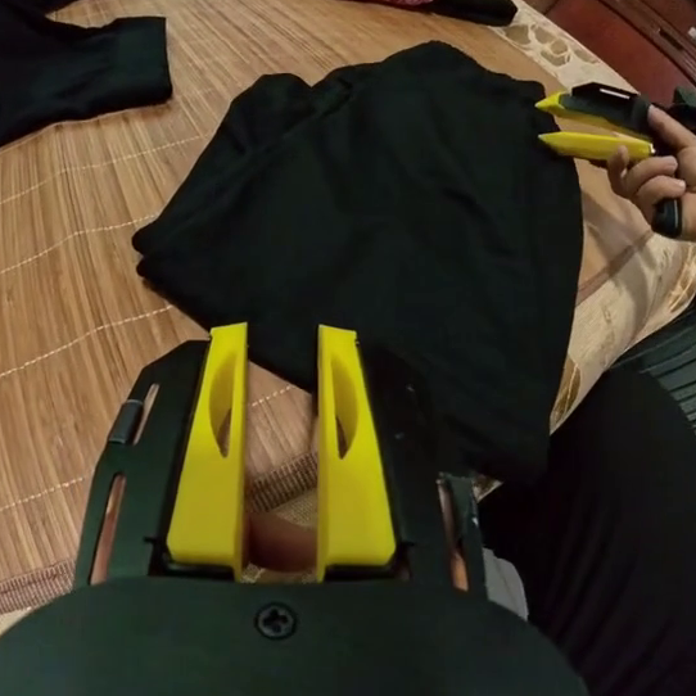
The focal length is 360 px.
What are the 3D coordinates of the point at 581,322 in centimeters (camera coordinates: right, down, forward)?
(22.1, -2.2, 31.0)

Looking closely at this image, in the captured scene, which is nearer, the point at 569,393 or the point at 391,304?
the point at 391,304

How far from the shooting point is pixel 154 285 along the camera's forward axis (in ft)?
0.644

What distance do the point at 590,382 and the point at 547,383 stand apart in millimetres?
125

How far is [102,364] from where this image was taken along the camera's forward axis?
16.9 centimetres

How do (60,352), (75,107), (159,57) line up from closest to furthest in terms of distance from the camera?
(60,352) → (75,107) → (159,57)

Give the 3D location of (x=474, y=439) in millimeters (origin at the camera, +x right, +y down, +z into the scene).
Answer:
(76, 53, 207)

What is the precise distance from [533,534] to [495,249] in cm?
28.7

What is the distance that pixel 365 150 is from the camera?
26.2 cm

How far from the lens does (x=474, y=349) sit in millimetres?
229

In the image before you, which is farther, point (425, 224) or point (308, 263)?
point (425, 224)

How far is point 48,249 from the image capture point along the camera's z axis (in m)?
0.181

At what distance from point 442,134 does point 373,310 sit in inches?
8.98

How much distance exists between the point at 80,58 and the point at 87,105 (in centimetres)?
12.2

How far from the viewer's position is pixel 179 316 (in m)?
0.195

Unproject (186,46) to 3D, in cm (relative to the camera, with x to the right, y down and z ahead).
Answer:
(-17.6, -36.9, 31.7)

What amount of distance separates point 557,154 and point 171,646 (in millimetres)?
527

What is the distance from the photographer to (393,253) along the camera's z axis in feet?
0.744

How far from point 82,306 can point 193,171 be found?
0.120m

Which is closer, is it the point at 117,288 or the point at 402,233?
the point at 117,288

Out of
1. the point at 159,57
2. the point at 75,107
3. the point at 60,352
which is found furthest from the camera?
the point at 159,57

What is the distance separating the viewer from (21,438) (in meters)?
0.138

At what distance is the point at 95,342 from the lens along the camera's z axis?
0.565 feet
